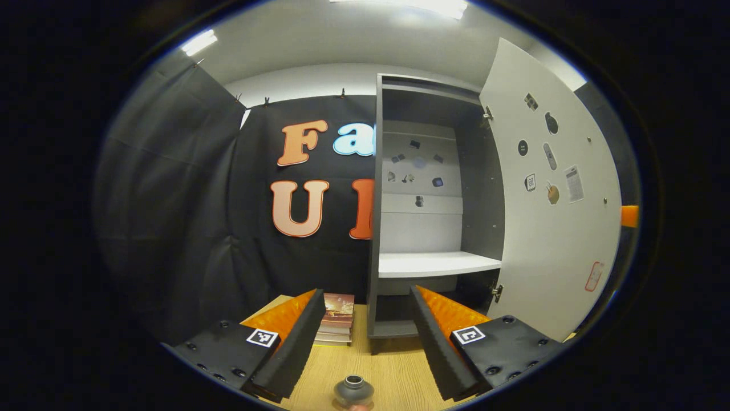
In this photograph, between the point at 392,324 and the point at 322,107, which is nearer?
the point at 392,324

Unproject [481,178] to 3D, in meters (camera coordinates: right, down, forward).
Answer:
(0.405, -0.112, 0.526)

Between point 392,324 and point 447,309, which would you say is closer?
point 447,309

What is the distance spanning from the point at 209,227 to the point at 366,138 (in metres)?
1.011

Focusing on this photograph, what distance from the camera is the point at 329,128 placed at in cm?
94.5

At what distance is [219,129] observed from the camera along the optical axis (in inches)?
30.07

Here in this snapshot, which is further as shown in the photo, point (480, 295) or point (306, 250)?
point (306, 250)

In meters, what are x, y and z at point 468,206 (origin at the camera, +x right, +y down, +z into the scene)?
(0.402, -0.003, 0.613)

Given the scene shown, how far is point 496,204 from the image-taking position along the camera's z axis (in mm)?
438

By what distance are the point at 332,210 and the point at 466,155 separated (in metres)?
0.663

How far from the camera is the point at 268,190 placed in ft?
2.992

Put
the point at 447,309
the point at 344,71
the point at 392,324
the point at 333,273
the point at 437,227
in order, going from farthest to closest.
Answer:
the point at 344,71, the point at 333,273, the point at 437,227, the point at 392,324, the point at 447,309

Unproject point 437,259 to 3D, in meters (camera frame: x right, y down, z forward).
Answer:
(0.223, 0.177, 0.498)

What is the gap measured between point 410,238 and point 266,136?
1.042 metres

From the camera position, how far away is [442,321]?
8.4 centimetres

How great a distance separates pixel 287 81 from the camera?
981 millimetres

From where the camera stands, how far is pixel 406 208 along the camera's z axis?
0.672m

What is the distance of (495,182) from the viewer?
0.443 m

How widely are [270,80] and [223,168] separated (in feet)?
2.998

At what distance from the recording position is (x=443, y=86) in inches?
17.19

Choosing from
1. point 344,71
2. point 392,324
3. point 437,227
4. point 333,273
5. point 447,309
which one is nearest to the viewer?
point 447,309

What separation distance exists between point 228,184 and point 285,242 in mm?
544

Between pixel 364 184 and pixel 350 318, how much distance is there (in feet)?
2.150
